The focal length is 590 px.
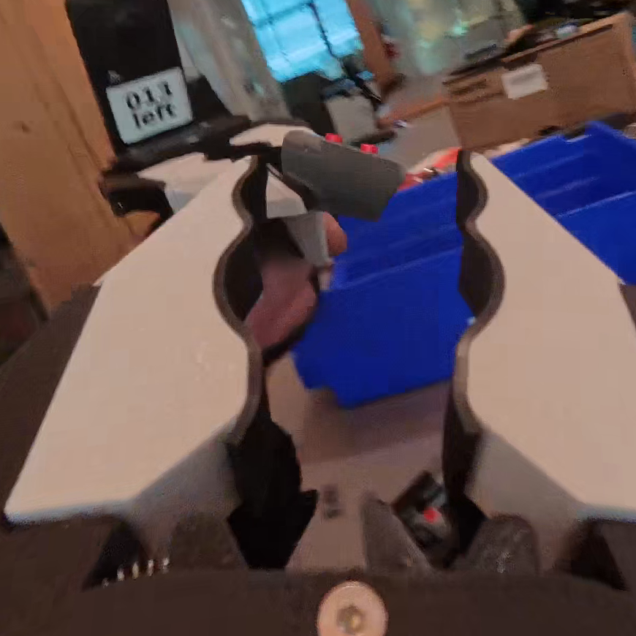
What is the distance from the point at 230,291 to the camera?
3.82 inches

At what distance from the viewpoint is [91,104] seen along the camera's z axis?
25.57 inches

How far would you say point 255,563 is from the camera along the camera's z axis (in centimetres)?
35.3

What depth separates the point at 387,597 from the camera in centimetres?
5.6
